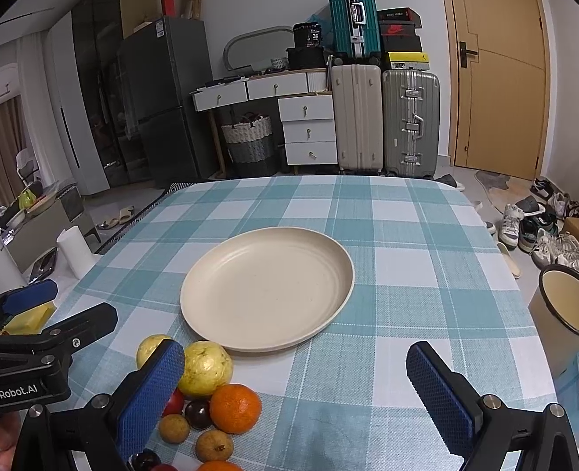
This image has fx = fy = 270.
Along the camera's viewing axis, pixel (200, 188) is 0.649 m out.
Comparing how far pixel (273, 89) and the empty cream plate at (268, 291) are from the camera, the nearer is the empty cream plate at (268, 291).
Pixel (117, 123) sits 2.024 m from the camera.
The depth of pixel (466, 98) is 1.556 m.
